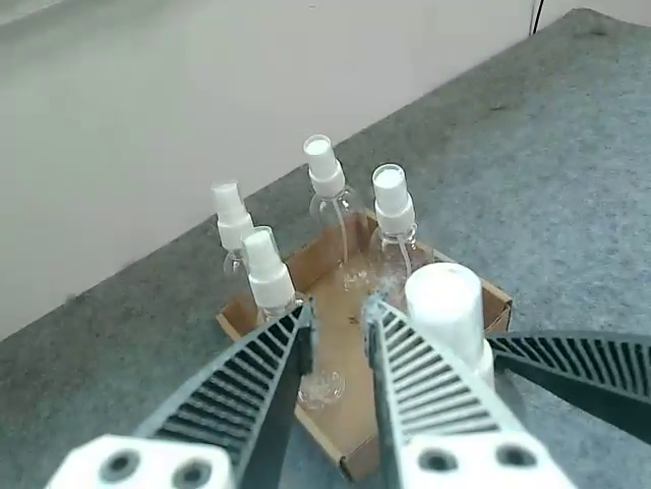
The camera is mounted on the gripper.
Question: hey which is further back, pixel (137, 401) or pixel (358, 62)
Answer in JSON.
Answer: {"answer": "pixel (358, 62)"}

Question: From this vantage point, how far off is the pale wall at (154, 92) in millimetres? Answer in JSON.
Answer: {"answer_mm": 414}

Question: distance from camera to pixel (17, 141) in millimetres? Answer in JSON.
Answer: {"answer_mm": 375}

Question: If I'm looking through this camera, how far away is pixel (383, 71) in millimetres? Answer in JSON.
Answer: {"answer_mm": 540}

